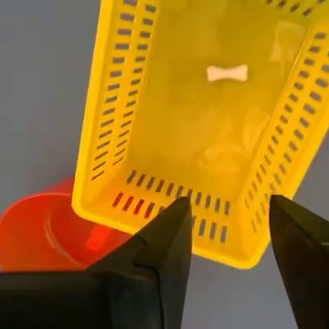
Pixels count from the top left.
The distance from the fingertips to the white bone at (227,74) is 10.5 centimetres.
